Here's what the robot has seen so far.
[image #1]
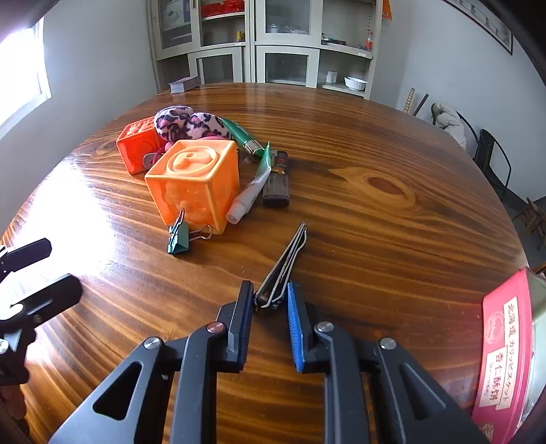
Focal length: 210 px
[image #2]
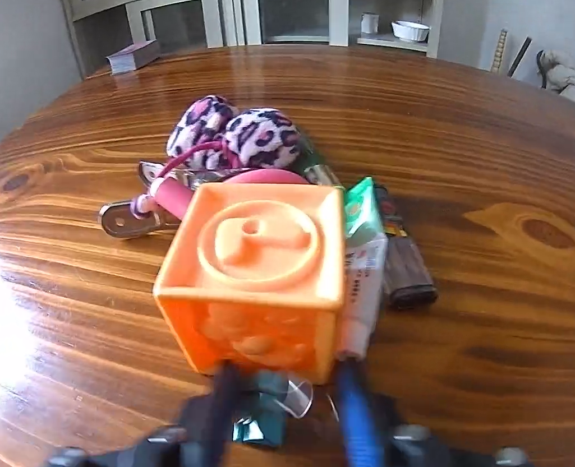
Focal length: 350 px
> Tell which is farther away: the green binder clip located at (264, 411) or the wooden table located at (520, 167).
the wooden table
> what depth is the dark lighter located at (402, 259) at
15.5 centimeters
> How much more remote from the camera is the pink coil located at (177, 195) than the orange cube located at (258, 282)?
6.3 centimeters
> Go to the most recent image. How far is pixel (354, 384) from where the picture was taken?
9.6 centimeters
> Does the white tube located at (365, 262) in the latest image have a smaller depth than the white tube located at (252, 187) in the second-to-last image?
yes
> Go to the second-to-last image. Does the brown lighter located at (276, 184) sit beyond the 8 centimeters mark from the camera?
yes
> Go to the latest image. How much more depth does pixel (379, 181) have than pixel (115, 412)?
10.7 centimeters
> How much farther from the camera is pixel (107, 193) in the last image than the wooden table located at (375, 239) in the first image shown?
6.9 centimeters
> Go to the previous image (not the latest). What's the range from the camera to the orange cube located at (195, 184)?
12.6 centimeters
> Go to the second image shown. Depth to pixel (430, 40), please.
123.0 centimeters
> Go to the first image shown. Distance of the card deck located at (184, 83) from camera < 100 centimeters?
yes
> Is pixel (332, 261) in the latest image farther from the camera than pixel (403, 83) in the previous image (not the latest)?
no
